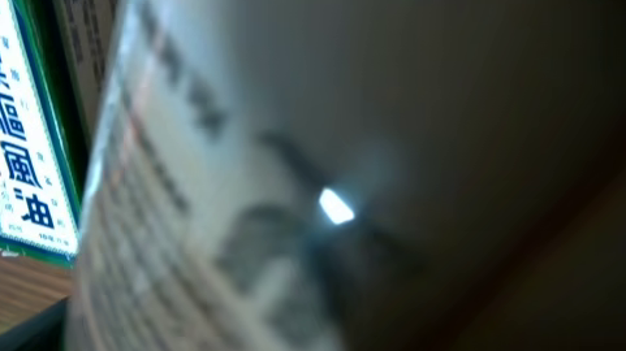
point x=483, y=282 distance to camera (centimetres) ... 8.3
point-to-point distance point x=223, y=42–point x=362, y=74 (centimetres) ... 2.5
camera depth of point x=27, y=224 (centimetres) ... 8.9
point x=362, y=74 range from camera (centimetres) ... 7.2
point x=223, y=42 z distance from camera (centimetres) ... 7.3
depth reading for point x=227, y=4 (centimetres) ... 7.0
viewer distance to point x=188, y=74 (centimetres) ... 7.6
